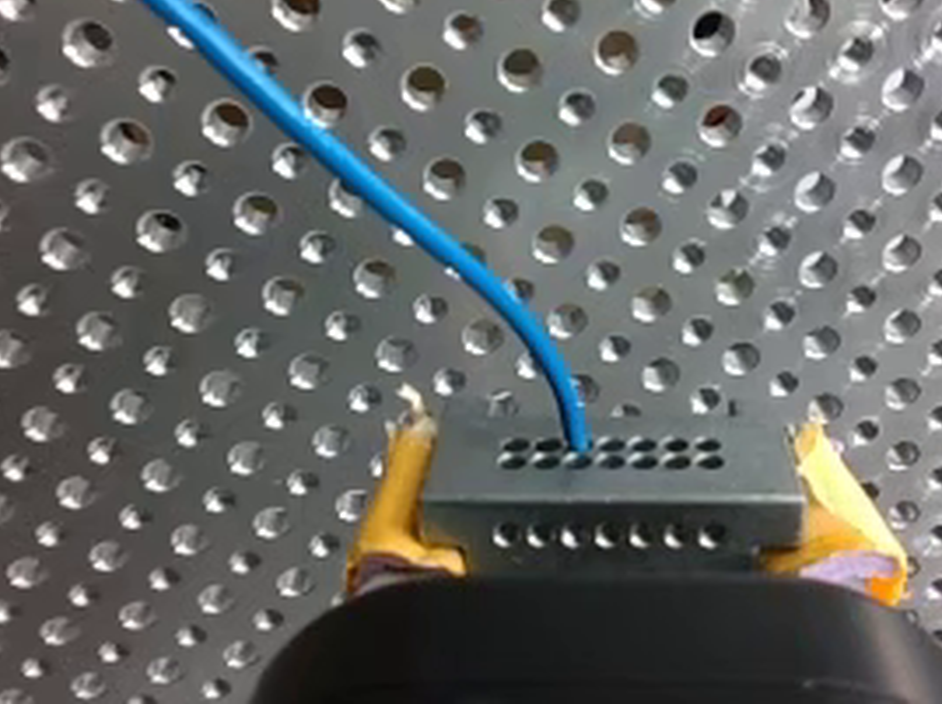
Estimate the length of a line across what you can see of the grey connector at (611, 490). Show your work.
True size ≈ 4.0 cm
Endpoints: (429, 482), (800, 500)
Size in the image = √((800 − 429)² + (500 − 482)²) = 371 px
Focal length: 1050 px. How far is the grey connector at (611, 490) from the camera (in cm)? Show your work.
Distance from the camera = focal length × true size ÷ size in the image = 1050 × 4.0 ÷ 371 = 11.3 cm
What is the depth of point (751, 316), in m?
0.25
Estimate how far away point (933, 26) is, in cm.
22.3
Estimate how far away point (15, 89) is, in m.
0.20
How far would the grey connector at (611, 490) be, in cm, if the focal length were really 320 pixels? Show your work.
Distance from the camera = focal length × true size ÷ size in the image = 320 × 4.0 ÷ 371 = 3.5 cm
